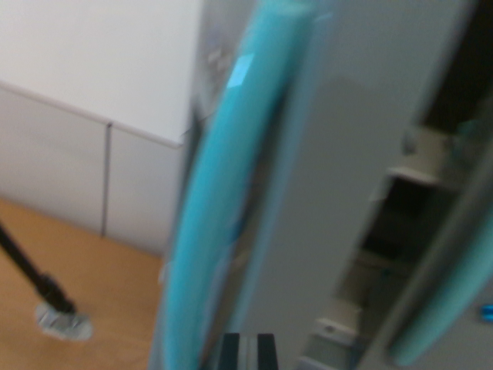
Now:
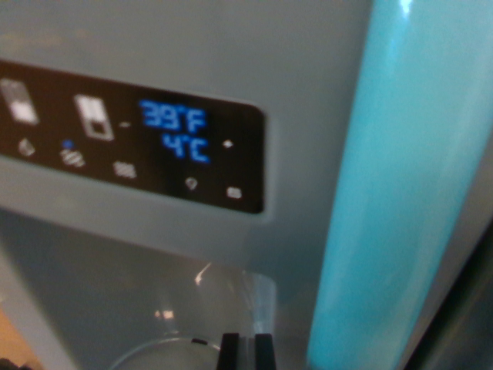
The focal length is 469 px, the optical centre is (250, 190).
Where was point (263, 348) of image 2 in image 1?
on the gripper
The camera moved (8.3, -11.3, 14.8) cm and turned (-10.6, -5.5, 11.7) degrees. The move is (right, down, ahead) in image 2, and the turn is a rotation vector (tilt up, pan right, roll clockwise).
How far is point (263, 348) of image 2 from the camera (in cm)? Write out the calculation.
Same point in image 1: it moves with the camera, so can't triangulate
Estimated depth: about 13.3 cm
